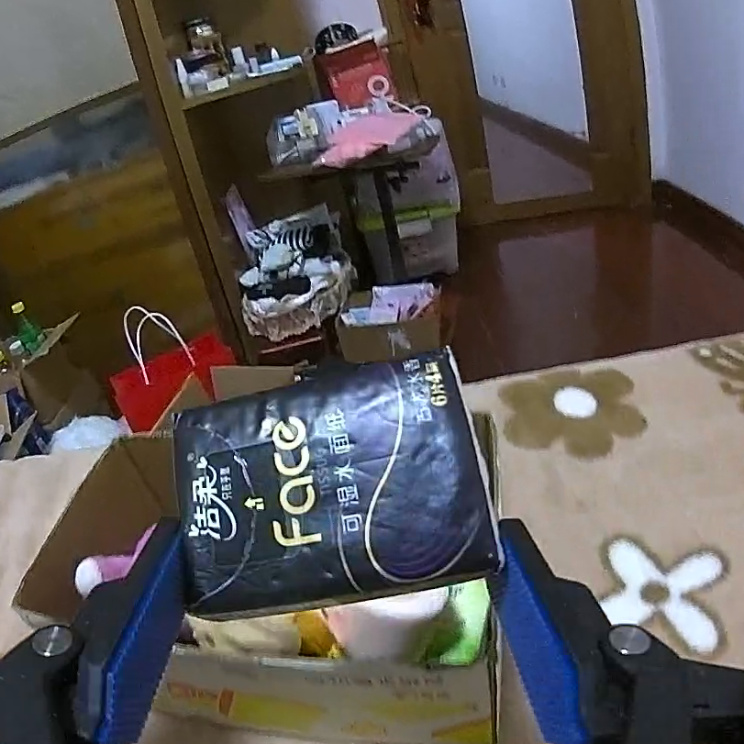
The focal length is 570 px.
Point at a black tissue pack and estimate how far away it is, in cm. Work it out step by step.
Position in the image: (340, 484)
Edges: (181, 511), (481, 461)
Apparent size = sqrt((481 - 181)**2 + (511 - 461)**2) = 304 px
Actual size ~ 6.0 cm
Distance = focal length * actual size / apparent size = 570 * 6.0 / 304 = 11.2 cm
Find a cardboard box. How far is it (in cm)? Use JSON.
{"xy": [284, 695], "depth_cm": 22.3}
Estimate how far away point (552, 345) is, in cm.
130.6
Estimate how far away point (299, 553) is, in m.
0.103
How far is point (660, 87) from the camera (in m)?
1.606
